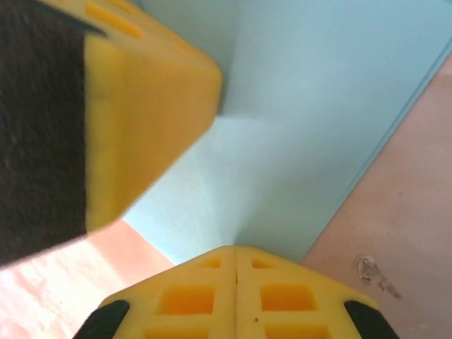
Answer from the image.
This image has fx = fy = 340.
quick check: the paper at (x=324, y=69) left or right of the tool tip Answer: The paper at (x=324, y=69)? right.
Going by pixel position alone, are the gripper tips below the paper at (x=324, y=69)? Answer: Yes.
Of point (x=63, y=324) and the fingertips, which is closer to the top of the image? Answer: The fingertips are nearer the top of the image than point (x=63, y=324).
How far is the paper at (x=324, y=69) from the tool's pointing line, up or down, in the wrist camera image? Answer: Moving 5.4 cm up aligns it.
